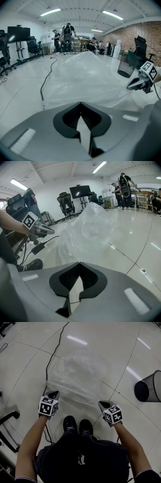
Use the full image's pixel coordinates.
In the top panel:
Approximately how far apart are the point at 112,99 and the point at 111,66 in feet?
2.322

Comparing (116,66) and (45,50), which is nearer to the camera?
(116,66)

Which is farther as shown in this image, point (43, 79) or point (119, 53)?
point (119, 53)

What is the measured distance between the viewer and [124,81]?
1.185ft

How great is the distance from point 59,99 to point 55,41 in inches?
148.64

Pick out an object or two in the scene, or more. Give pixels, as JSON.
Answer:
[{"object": "film", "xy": [85, 78]}]

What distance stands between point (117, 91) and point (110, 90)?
0.183 feet

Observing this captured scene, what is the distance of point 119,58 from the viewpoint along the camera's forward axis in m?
2.212

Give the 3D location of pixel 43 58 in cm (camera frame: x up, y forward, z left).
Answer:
(75.9, 132.5, 130.1)

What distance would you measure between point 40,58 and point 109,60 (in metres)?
2.465

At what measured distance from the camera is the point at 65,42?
64.69 inches

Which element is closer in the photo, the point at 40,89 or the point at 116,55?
the point at 40,89

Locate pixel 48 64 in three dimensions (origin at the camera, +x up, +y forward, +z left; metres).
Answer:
(0.252, 0.668, 0.524)

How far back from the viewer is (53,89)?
265 millimetres

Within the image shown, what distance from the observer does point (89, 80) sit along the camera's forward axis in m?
0.353

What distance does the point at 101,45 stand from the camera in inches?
135.95

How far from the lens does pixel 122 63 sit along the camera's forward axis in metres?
0.420

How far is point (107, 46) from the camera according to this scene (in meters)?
3.322
